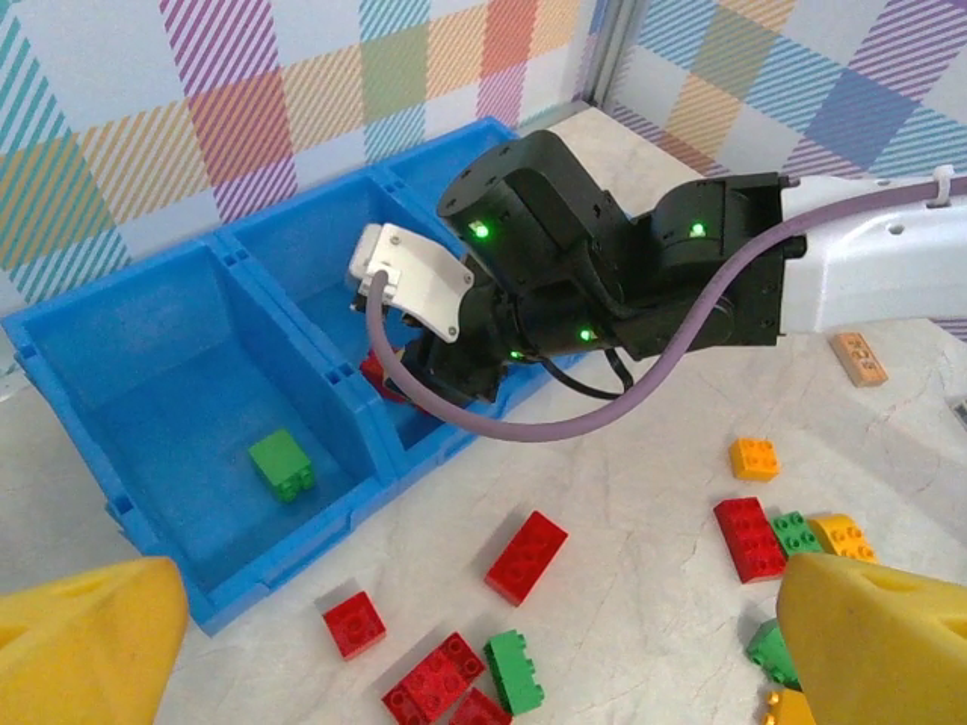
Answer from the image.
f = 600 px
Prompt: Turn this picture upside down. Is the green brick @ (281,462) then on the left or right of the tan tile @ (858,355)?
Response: Right

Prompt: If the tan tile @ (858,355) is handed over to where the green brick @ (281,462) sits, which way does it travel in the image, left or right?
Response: Left

